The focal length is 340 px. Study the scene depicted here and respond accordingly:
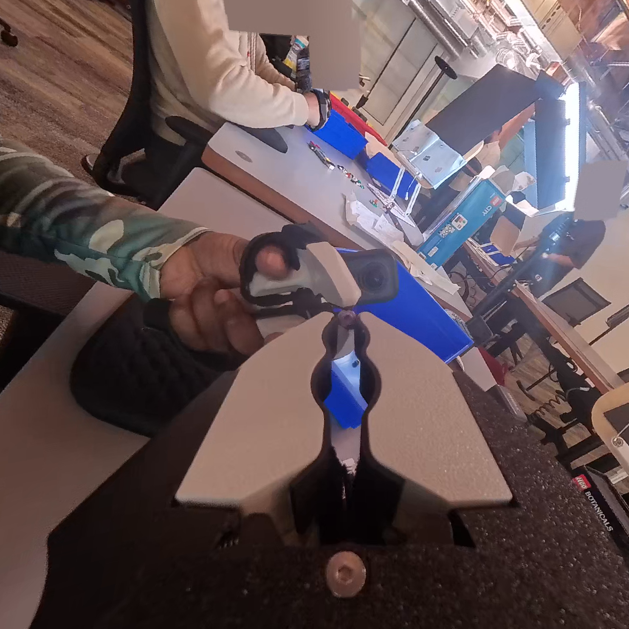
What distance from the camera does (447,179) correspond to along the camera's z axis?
114.0cm

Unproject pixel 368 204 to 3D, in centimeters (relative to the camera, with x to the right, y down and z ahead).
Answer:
(18.3, -35.7, 114.1)

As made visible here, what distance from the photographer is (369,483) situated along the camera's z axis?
0.232ft

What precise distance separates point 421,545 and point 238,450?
0.041m

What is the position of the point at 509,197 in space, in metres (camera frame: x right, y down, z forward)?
(0.469, -0.277, 0.794)

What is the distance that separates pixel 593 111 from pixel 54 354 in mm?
5790

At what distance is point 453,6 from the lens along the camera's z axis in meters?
5.062

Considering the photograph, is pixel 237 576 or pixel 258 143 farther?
pixel 258 143

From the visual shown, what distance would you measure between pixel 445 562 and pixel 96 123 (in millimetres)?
2630

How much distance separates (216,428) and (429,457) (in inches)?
1.88

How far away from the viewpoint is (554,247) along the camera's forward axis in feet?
2.925

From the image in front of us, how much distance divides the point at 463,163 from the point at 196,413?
1.266 meters

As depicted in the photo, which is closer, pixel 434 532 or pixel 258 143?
pixel 434 532

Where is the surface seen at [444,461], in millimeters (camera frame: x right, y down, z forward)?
(27, 31, 66)

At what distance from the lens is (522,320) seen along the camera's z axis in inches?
83.06

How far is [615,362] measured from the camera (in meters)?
3.642

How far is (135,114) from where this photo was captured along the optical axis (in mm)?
951

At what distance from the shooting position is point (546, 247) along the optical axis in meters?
0.897

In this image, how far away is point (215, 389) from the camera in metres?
0.091

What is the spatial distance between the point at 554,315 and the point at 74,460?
270.8 centimetres
